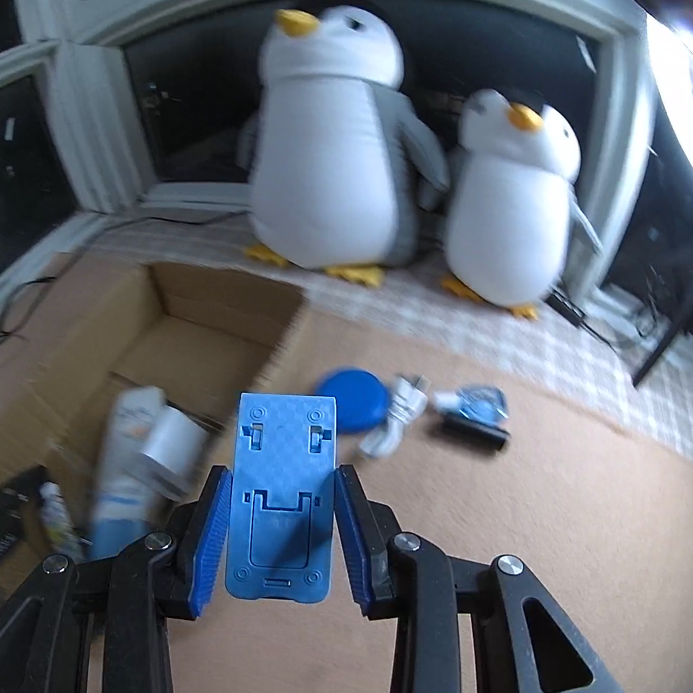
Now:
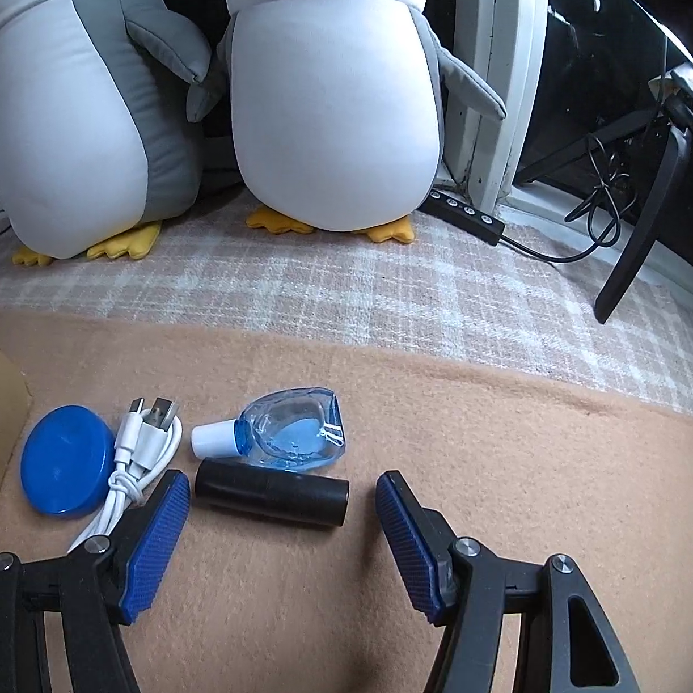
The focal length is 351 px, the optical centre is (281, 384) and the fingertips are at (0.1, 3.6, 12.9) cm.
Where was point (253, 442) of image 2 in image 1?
[465, 407]
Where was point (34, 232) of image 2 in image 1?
[293, 243]
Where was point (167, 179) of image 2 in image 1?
[404, 242]
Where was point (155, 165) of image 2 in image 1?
[401, 231]
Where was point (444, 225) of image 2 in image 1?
[552, 311]
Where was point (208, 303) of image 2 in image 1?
[424, 329]
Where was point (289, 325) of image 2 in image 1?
[472, 353]
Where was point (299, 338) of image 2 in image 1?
[477, 361]
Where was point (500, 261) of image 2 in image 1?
[580, 339]
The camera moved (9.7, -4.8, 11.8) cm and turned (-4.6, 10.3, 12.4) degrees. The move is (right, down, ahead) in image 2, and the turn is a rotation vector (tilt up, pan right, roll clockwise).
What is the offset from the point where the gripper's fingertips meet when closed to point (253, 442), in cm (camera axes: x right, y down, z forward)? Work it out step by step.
In image 1: (465, 407)
Lens distortion: too large to triangulate
Depth by eye ≈ 12.4 cm
Right of the camera = (x - centre x) · depth / focal length = (253 - 281) · 12.4 / 351 = -1.0 cm
Down from the camera = (y - centre y) · depth / focal length = (442 - 384) · 12.4 / 351 = 2.0 cm
From the fingertips = (right, down, depth) - fingertips = (-1.0, 2.0, 12.4) - (0.1, 3.6, 12.9) = (-1.1, -1.6, -0.5) cm
Between the fingers? maybe
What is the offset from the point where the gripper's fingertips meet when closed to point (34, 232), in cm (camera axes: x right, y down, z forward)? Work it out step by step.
In image 1: (293, 243)
Lens distortion: too large to triangulate
Depth by eye ≈ 18.5 cm
Right of the camera ≈ -17.4 cm
Down from the camera ≈ -10.8 cm
From the fingertips = (right, down, depth) - fingertips = (-17.4, -10.8, 18.5) - (0.1, 3.6, 12.9) = (-17.5, -14.4, 5.6) cm
Between the fingers? no
